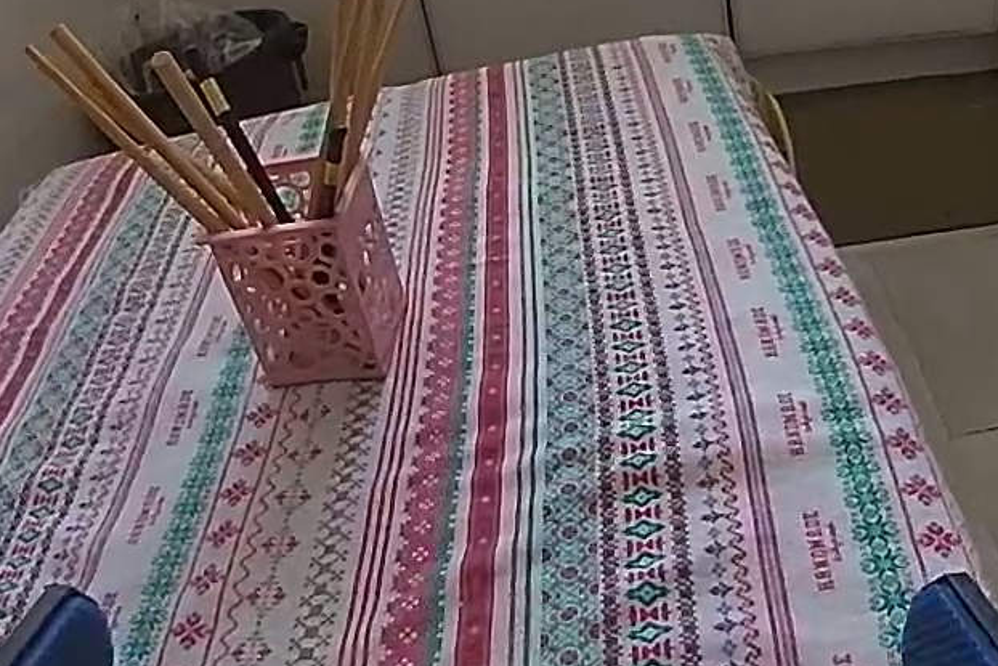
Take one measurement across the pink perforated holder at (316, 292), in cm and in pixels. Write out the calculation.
True size: about 8.5 cm
Edge pixels: (245, 325), (394, 262)
Size in the image = sqrt((394 - 245)^2 + (325 - 262)^2) = 162 px
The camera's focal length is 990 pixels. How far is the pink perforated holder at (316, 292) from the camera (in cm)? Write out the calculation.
Depth = focal length * true size / size in the image = 990 * 8.5 / 162 = 51.9 cm
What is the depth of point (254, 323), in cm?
50.1
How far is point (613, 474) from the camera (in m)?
0.42
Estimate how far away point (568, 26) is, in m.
1.28
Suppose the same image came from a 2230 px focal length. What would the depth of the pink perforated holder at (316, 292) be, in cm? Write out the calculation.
Depth = focal length * true size / size in the image = 2230 * 8.5 / 162 = 117.0 cm
